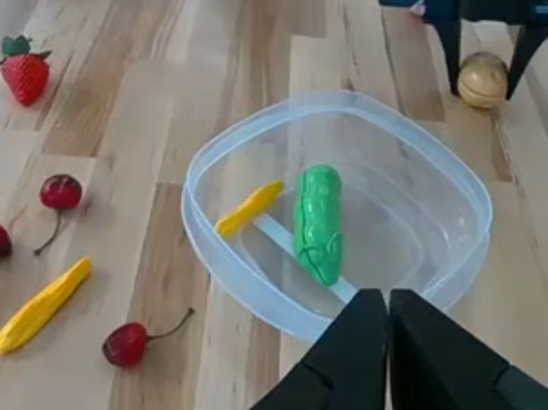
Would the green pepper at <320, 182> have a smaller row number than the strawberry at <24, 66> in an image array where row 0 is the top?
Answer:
No
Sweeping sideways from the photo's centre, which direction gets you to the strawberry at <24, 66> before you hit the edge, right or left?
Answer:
Left
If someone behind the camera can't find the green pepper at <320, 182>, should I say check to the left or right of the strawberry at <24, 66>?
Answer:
Right
